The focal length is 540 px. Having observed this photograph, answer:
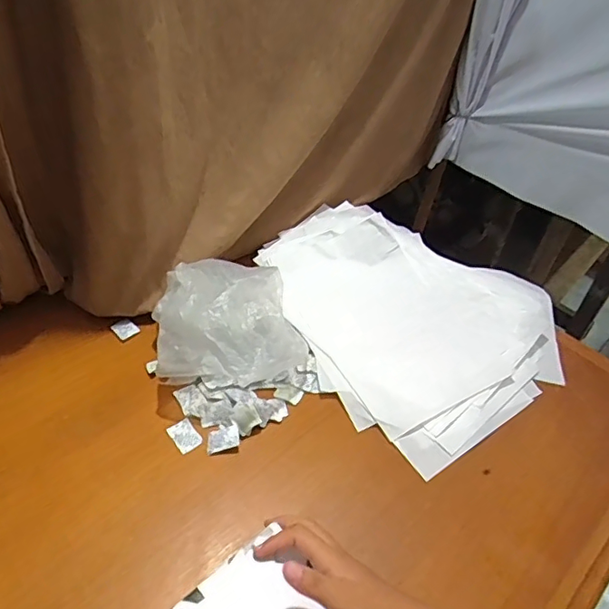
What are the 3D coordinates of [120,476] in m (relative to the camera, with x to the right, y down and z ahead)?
(-0.210, 0.197, 0.615)

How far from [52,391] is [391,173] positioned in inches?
29.15

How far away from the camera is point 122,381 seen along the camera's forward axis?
0.700m

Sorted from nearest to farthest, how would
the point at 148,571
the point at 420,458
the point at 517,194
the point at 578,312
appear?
the point at 148,571 → the point at 420,458 → the point at 517,194 → the point at 578,312

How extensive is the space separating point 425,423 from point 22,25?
24.95 inches

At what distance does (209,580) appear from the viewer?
0.446 meters

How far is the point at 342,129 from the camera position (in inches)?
34.48

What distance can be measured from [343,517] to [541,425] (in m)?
0.303

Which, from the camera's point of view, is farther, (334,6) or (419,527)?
(334,6)

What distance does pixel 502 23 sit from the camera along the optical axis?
95.7cm

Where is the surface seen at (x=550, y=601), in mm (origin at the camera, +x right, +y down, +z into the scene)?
(258, 311, 562)

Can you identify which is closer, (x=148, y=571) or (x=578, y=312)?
(x=148, y=571)

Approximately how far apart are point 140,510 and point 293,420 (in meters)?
0.204

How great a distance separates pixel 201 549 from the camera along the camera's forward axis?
22.32 inches

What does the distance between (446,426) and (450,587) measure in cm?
18.6

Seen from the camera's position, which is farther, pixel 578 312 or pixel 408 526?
pixel 578 312

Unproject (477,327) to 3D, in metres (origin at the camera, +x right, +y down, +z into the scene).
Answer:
(0.257, 0.034, 0.799)

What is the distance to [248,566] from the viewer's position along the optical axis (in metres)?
0.452

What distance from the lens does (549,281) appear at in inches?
69.99

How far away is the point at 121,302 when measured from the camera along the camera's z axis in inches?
29.20

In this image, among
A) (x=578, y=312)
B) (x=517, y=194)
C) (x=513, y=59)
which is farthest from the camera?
(x=578, y=312)

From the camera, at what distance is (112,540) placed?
0.571 meters

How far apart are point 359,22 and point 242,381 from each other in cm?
53.2
